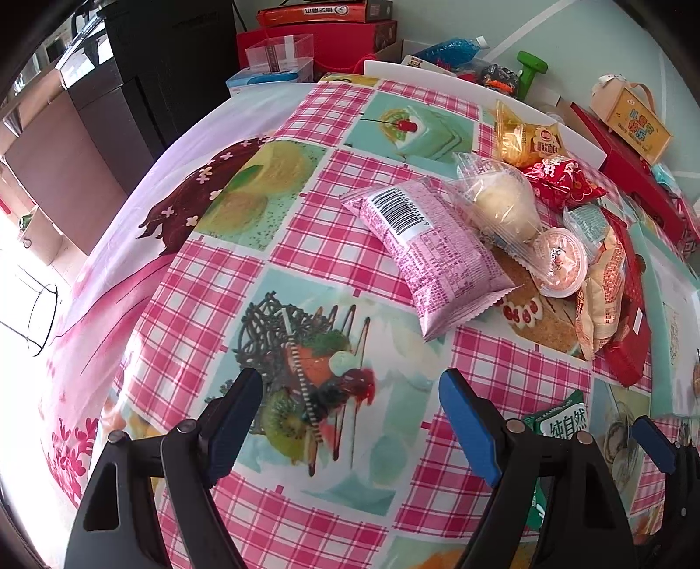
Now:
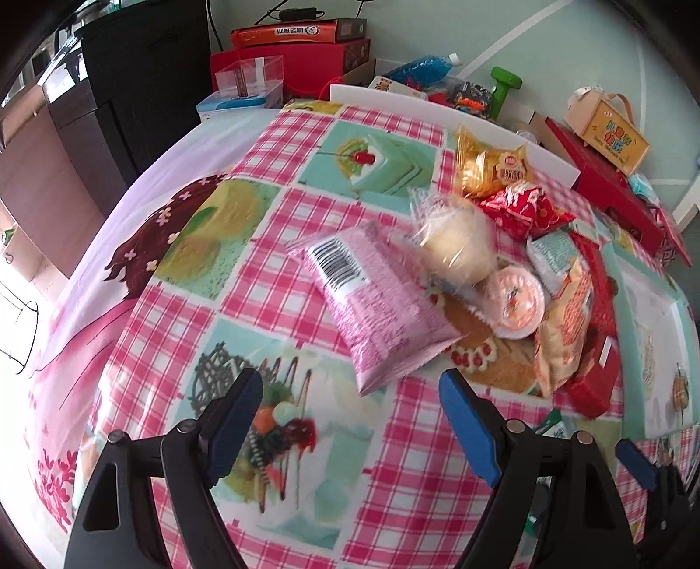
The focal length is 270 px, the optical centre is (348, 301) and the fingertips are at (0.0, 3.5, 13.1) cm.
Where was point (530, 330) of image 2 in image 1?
[573, 289]
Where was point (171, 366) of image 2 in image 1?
[214, 317]
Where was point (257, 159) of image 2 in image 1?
[301, 123]
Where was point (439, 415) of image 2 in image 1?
[494, 367]
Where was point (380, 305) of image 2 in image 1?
[445, 248]
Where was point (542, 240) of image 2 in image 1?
[577, 211]
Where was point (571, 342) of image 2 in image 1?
[612, 301]
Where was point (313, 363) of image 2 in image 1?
[372, 311]
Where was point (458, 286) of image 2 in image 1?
[509, 241]
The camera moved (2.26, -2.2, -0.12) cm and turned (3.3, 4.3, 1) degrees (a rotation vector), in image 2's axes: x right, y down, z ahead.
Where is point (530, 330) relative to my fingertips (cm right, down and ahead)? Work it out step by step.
Match in image 1: (573, 289)
Lens distortion: too large to triangulate
Depth by eye ≈ 14.6 cm
Right of the camera ≈ 11.8 cm
Down from the camera ≈ 1.9 cm
From the fingertips = (right, down, depth) - fingertips = (11.8, 1.9, 14.6) - (0.0, 3.5, 13.1) = (11.8, -1.6, 1.5) cm
Between the fingers? no
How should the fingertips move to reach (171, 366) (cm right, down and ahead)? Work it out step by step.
Match in image 1: (214, 317)
Lens distortion: too large to triangulate
Depth by eye ≈ 14.5 cm
Right of the camera ≈ -11.6 cm
Down from the camera ≈ 4.2 cm
From the fingertips = (right, down, depth) - fingertips = (-11.6, 4.2, 14.5) - (0.0, 3.5, 13.1) = (-11.6, 0.7, 1.4) cm
Between the fingers? no
